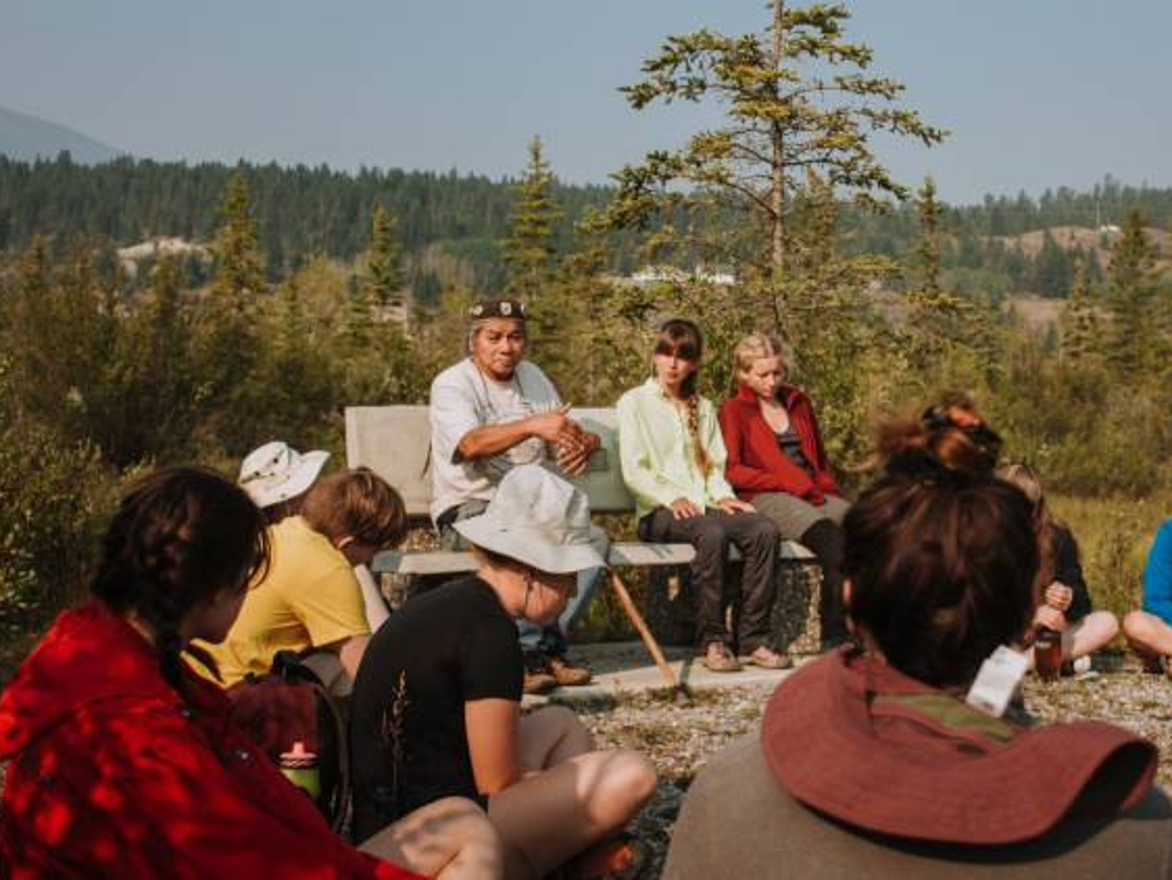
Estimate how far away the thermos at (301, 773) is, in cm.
299.4
